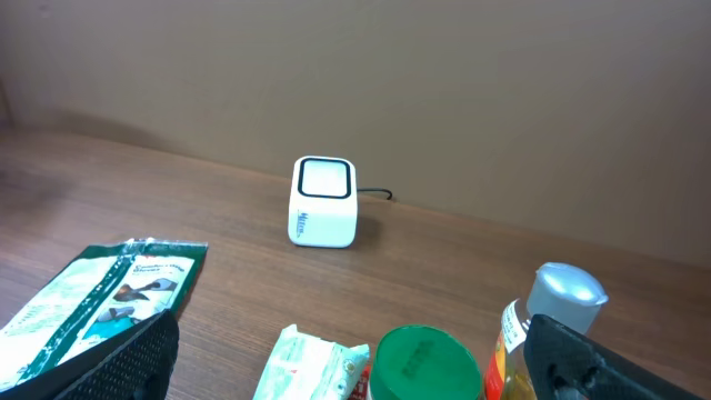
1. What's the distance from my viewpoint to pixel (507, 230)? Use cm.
58.1 cm
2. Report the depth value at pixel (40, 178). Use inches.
22.7 in
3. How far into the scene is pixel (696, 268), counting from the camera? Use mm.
531 mm
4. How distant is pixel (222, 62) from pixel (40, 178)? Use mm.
350 mm
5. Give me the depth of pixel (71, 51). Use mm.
724 mm
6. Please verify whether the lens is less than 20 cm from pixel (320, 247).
Nope
